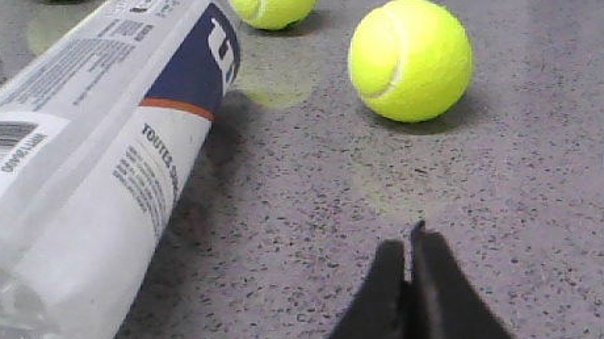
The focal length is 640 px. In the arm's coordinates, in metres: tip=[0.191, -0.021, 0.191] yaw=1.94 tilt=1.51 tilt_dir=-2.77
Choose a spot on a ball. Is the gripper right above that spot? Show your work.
Ball: pixel (411, 61)
Where the gripper would land: below the picture
Error right in the picture ≈ 0.002 m
Error up in the picture ≈ 0.207 m
Picture right, in the arm's axes = (cos(yaw), sin(yaw)) = (cos(1.94), sin(1.94)) = (-0.361, 0.933)
Picture up, in the arm's axes = (-sin(yaw), cos(yaw)) = (-0.933, -0.361)
Move = error right × picture right + error up × picture up = 0.002 × (-0.361, 0.933) + 0.207 × (-0.933, -0.361) = (-0.194, -0.073) m
New position = tip + move = (0.191, -0.021) + (-0.194, -0.073) = (-0.003, -0.094) m
Length of the move = √((-0.194)² + (-0.073)²) = 0.207 m
Lined up (within 0.02 m)? 0.207 ≥ 0.02, so no
